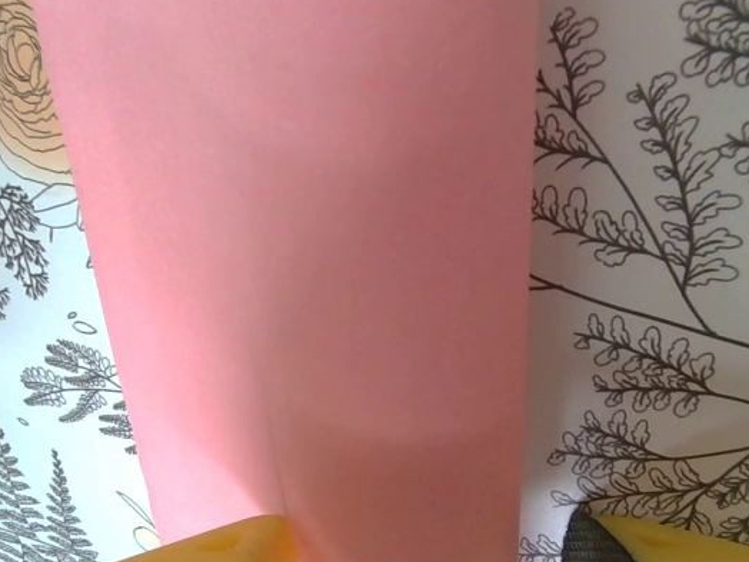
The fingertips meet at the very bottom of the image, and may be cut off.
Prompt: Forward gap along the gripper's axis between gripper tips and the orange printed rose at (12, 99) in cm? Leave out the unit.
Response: 3.7

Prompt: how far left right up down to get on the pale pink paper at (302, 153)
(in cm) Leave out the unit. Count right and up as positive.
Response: -1.9, 6.1

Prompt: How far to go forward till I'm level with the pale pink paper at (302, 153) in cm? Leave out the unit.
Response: 0.9

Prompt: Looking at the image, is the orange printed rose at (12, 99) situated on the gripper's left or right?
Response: left

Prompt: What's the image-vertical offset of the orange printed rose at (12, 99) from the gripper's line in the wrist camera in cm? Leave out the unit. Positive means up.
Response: 6.6

